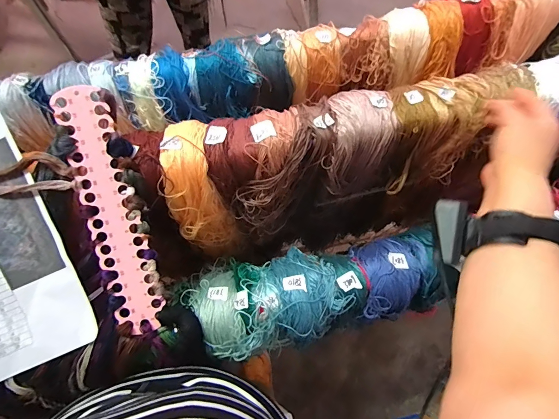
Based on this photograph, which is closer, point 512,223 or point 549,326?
point 549,326

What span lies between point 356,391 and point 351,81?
45.90 inches

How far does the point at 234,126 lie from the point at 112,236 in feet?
0.65

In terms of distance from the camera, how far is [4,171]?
383 mm

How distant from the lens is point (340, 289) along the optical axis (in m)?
0.42

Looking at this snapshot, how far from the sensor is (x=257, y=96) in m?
0.56

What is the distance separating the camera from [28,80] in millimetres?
508

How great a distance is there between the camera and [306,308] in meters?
0.41

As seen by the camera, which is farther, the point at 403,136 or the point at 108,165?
the point at 403,136

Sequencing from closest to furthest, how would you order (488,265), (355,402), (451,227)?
(488,265) < (451,227) < (355,402)

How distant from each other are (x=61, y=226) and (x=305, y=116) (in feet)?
1.06

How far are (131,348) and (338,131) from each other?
0.37m

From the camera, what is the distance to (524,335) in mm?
272

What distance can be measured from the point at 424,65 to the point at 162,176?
0.47 metres

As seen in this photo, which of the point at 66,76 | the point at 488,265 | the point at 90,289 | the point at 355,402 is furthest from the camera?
the point at 355,402

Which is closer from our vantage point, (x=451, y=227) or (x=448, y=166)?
(x=451, y=227)

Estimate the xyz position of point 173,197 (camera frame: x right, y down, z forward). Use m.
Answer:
(-0.134, -0.015, 0.419)

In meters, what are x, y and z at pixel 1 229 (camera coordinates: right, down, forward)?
(-0.322, 0.023, 0.384)

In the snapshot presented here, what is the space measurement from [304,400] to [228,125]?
124.0cm

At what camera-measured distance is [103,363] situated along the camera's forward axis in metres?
0.39

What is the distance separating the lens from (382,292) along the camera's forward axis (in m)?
0.43

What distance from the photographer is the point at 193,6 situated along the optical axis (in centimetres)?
125.5

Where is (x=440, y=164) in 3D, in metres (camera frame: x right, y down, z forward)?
(0.251, -0.071, 0.516)
